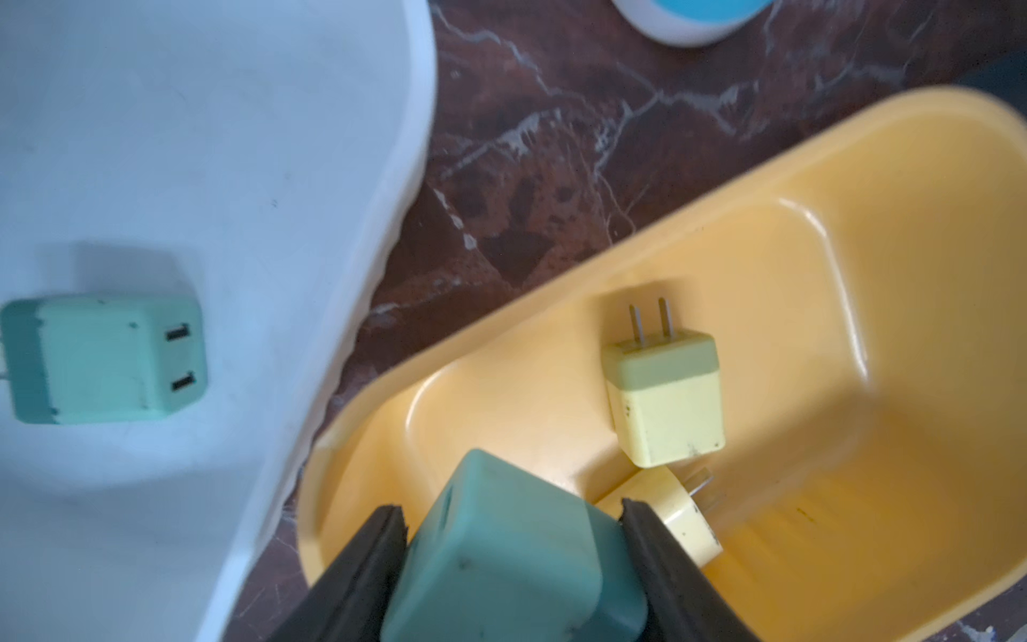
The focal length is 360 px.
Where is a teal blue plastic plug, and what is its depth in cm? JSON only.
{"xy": [105, 357], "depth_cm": 12.2}
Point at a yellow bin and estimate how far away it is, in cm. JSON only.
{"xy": [847, 266], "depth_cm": 16.4}
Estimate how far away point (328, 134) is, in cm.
14.2
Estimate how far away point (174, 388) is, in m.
0.13
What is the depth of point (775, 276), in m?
0.17
